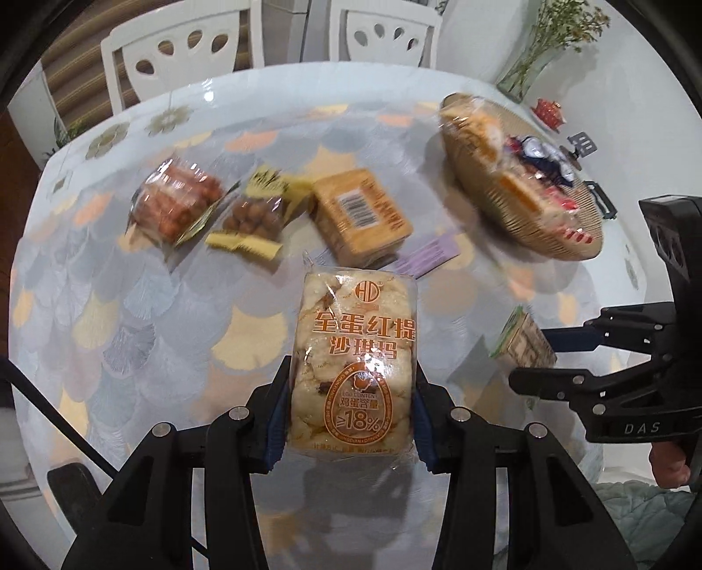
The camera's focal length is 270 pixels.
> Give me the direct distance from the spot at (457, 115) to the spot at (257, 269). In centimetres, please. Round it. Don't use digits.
twenty-three centimetres
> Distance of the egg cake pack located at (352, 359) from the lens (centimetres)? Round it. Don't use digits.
nine centimetres
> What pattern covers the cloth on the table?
Overlapping fish-scale shapes
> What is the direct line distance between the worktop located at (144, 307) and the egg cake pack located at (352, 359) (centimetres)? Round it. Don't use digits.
eighteen centimetres
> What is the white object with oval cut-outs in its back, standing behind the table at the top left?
It is a chair.
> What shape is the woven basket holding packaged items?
Oval
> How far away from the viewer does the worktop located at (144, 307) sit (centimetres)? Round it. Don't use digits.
seventeen centimetres
